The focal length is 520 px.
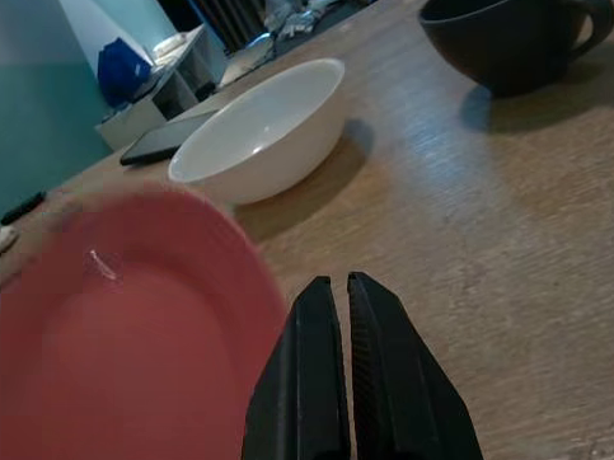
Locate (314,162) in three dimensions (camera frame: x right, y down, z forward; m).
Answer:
(0.005, -0.047, 0.370)

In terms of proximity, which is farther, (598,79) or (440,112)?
(440,112)

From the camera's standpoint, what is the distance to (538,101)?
31.8 centimetres

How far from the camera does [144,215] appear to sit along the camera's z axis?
0.199 meters

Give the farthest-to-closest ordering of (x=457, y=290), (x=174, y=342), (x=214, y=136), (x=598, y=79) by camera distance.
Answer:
(x=214, y=136), (x=598, y=79), (x=457, y=290), (x=174, y=342)

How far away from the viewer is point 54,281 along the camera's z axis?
214mm

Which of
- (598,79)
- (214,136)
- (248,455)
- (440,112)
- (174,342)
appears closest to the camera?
(248,455)

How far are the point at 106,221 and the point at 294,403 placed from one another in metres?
0.163

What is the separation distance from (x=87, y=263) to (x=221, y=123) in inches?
10.58

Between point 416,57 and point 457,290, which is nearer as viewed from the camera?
point 457,290

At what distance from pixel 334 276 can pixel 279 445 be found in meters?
0.215

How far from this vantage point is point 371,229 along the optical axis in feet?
0.981

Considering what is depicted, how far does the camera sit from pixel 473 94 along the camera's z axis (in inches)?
14.39

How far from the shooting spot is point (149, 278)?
0.196 meters

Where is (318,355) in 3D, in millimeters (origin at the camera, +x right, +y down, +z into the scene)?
(2, 19, 79)

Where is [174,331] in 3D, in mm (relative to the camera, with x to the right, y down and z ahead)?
(-47, 36, 183)

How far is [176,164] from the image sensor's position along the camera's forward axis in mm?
412

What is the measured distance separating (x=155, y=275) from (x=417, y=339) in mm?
133

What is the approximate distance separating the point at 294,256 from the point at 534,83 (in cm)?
18.0

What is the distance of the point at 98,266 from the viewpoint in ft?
0.693

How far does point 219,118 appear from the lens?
46.0 cm

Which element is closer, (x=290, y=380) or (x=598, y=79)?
(x=290, y=380)

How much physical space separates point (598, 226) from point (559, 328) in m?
0.055
